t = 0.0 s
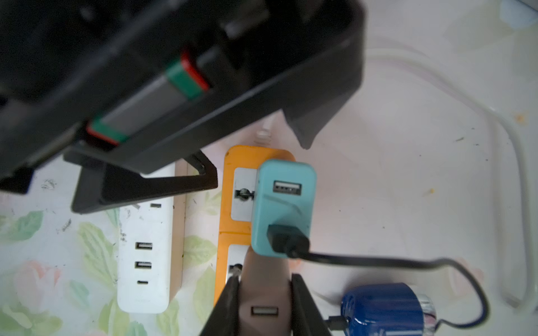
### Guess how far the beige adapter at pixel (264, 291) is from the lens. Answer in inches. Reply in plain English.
The beige adapter at pixel (264, 291) sits about 2.9 in away.

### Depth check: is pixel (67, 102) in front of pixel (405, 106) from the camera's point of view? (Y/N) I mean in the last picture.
Y.

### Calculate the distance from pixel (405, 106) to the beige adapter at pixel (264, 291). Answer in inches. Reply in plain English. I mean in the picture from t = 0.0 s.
Around 7.6 in.

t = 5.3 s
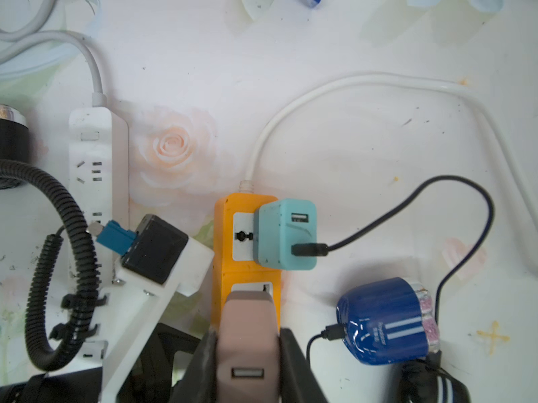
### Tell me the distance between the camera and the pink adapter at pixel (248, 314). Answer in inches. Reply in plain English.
The camera is 3.4 in from the pink adapter at pixel (248, 314).

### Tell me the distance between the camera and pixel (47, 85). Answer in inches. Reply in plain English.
That's 8.4 in.

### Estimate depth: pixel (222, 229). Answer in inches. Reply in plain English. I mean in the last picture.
Approximately 6.4 in.

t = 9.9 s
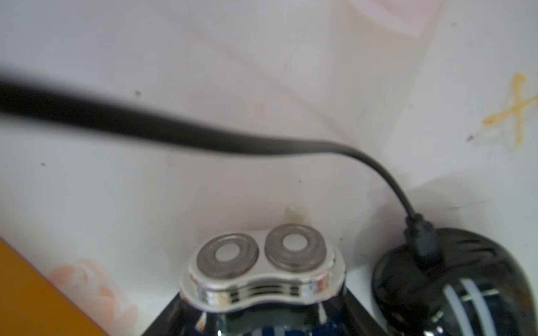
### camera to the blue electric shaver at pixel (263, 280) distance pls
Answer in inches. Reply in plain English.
Around 2.5 in.

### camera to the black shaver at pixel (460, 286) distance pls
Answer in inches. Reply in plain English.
It's about 2.9 in away.

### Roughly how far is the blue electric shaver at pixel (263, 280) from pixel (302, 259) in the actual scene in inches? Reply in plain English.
I'd say 0.6 in.

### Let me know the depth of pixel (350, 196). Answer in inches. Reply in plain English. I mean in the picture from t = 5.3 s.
The depth is 8.6 in.

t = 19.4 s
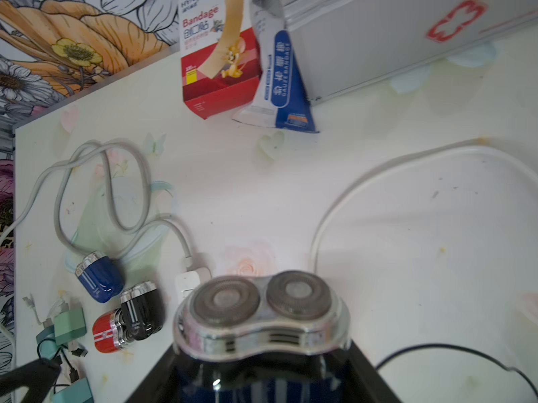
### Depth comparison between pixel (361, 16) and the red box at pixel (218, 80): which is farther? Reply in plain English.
The red box at pixel (218, 80) is the more distant one.

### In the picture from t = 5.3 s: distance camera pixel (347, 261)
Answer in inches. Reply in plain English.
Looks like 8.4 in.

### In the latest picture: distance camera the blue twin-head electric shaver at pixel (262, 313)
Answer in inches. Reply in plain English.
Looks like 2.5 in.

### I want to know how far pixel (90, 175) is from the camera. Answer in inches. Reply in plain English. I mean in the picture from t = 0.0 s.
Roughly 3.1 in.

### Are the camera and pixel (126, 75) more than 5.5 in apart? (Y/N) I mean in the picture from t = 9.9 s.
N.

